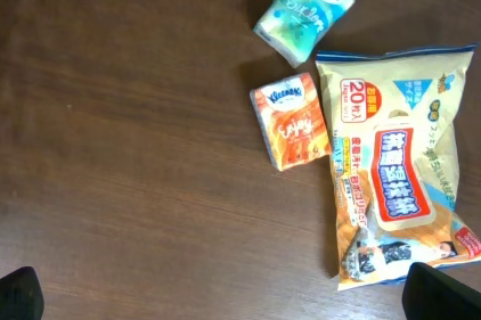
width of the orange pack at [286, 104]? Report lengths in cm. No need to be exact. Answer in a sentence. -> I'd say 5 cm.
If I drew a straight line from the orange pack at [286, 104] to the packet at [311, 2], how long would it be? Report lengths in cm. No need to be exact. Tell me briefly. -> 9 cm or so.
For this image, determine the depth of the packet at [311, 2]. Report lengths in cm. No need to be exact. Answer in a sentence. -> I'd estimate 31 cm.
